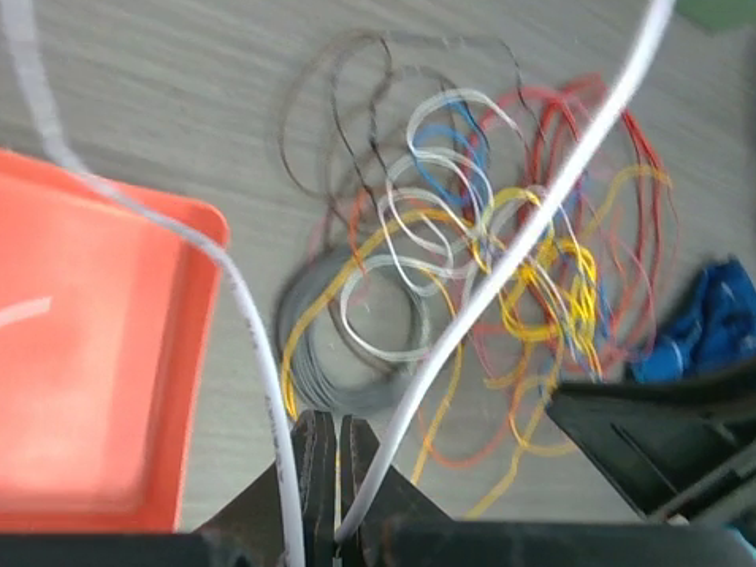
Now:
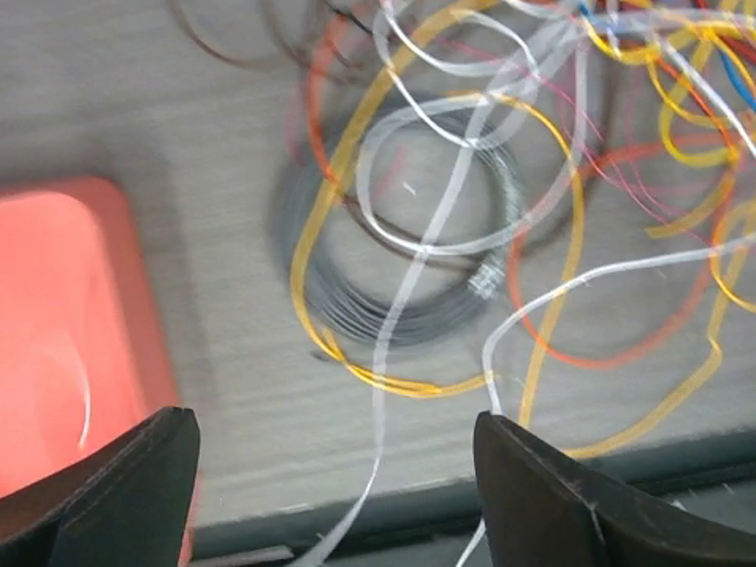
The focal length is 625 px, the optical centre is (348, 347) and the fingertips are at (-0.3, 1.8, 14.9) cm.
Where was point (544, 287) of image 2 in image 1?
[428, 399]
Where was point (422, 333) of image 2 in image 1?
[350, 409]
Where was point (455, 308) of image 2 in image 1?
[374, 397]
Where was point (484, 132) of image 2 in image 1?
[420, 286]
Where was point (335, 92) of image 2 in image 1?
[343, 231]
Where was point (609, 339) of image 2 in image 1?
[453, 449]
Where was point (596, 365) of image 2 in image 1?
[447, 465]
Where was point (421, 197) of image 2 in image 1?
[372, 315]
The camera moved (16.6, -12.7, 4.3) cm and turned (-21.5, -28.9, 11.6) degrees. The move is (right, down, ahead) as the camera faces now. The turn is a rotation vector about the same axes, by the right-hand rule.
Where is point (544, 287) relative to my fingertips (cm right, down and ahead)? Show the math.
Same point in image 1: (428, 399)
Lens distortion: small
Corrected for the turn = (428, 399) rotated by (21.5, 28.9, -11.6) degrees = (807, 76)
Parallax in x = 807 − 544 = 263 px
Pixels from centre = 807 − 348 = 459 px
Depth = (focal length × move right − pixels from centre × move ahead) ÷ parallax = (625 × 16.6 − 459 × 4.3) ÷ 263 = (10375 − 1973.7) ÷ 263 = 8401.3 ÷ 263 = 31.9 cm
Right of the camera = (x − centre x) × depth ÷ focal length = (544 − 348) × 31.9 ÷ 625 = 10.0 cm
Down from the camera = (y − centre y) × depth ÷ focal length = (287 − 347) × 31.9 ÷ 625 = -3.1 cm
Offset = (right, down, depth) − fingertips = (10.0, -3.1, 31.9) − (-0.3, 1.8, 14.9) = (10.3, -4.9, 17.0) cm
Between the fingers? no
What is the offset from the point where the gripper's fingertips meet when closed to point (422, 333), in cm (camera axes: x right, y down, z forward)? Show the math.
Same point in image 1: (350, 409)
Lens distortion: small
Corrected for the turn = (350, 409) rotated by (21.5, 28.9, -11.6) degrees = (693, 117)
Parallax in x = 693 − 422 = 271 px
Pixels from centre = 693 − 348 = 345 px
Depth = (focal length × move right − pixels from centre × move ahead) ÷ parallax = (625 × 16.6 − 345 × 4.3) ÷ 271 = (10375 − 1483.5) ÷ 271 = 8891.5 ÷ 271 = 32.8 cm
Right of the camera = (x − centre x) × depth ÷ focal length = (422 − 348) × 32.8 ÷ 625 = 3.9 cm
Down from the camera = (y − centre y) × depth ÷ focal length = (333 − 347) × 32.8 ÷ 625 = -0.7 cm
Offset = (right, down, depth) − fingertips = (3.9, -0.7, 32.8) − (-0.3, 1.8, 14.9) = (4.2, -2.5, 17.9) cm
Between the fingers? no
